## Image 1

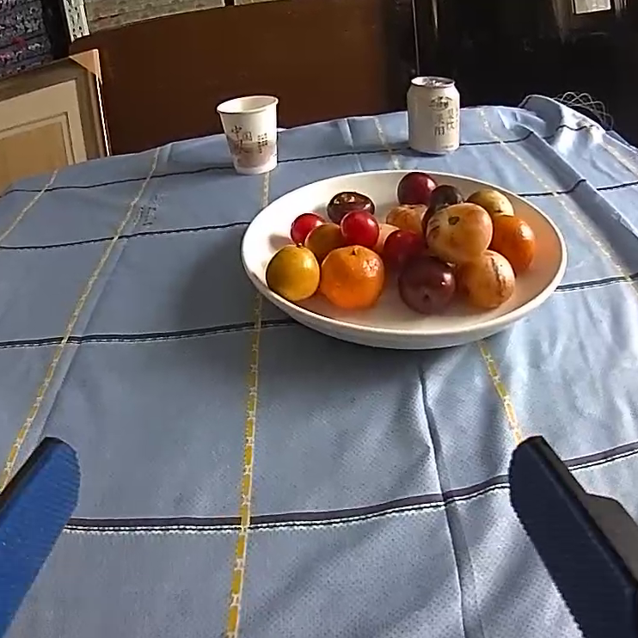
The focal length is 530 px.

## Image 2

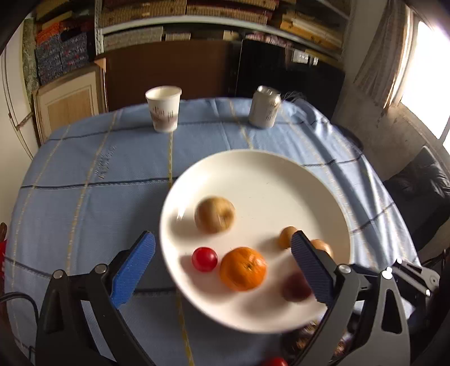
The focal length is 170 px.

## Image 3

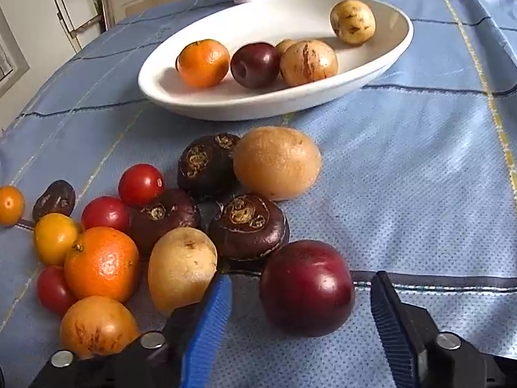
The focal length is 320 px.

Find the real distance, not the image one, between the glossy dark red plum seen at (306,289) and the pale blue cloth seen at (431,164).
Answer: I'd say 11.6 cm.
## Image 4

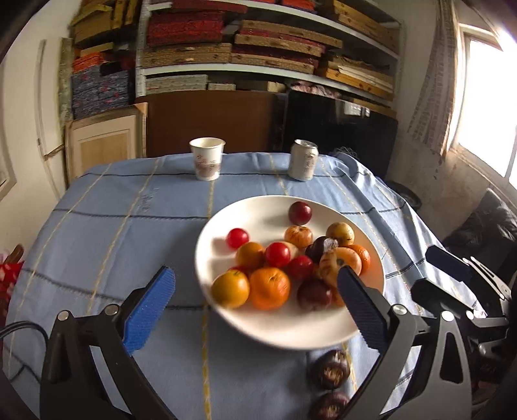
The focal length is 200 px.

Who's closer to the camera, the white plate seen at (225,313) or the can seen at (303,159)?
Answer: The nearer one is the white plate.
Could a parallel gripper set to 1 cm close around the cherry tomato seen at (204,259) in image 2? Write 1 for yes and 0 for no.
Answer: 0
